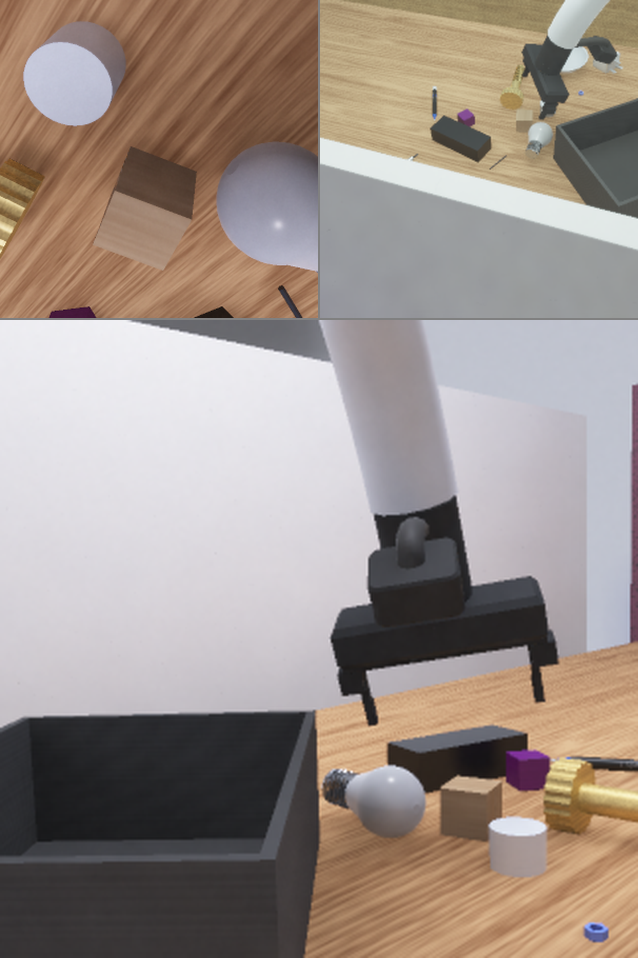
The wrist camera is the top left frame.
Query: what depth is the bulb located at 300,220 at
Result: about 14.8 centimetres
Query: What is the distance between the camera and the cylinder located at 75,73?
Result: about 15.0 centimetres
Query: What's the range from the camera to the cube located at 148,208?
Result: about 17.0 centimetres
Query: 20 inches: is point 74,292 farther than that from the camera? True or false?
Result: false
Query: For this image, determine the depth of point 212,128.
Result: about 18.3 centimetres
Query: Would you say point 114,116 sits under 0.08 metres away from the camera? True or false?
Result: false
